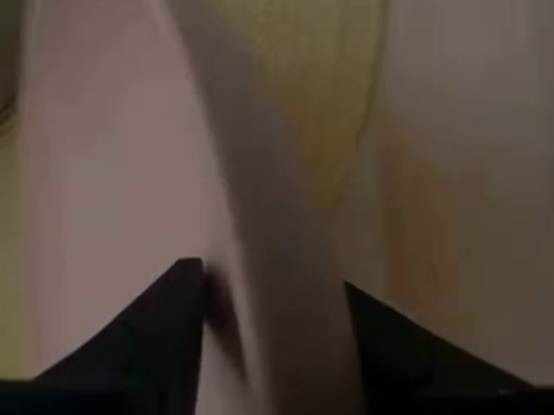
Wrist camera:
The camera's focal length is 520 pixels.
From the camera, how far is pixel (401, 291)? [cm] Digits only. 16.9
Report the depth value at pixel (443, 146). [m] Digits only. 0.163
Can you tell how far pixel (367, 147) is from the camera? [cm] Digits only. 17.0
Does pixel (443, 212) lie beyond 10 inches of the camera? No
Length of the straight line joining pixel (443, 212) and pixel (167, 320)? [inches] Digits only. 4.4
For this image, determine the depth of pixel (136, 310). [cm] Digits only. 7.6
